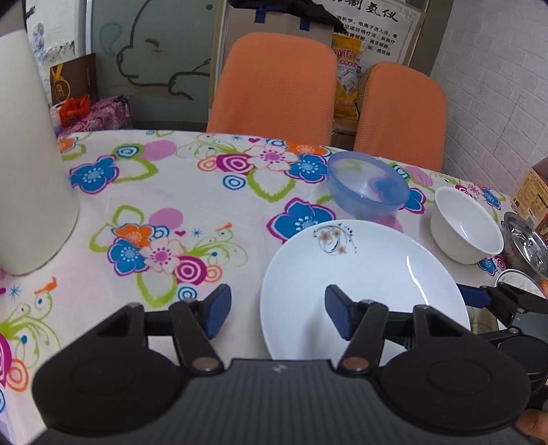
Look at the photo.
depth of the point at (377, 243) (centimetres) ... 22.2
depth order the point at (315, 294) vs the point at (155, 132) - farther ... point at (155, 132)
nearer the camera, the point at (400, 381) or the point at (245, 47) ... point at (400, 381)
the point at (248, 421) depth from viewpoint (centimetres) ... 4.1
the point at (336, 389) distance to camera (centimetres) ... 5.0
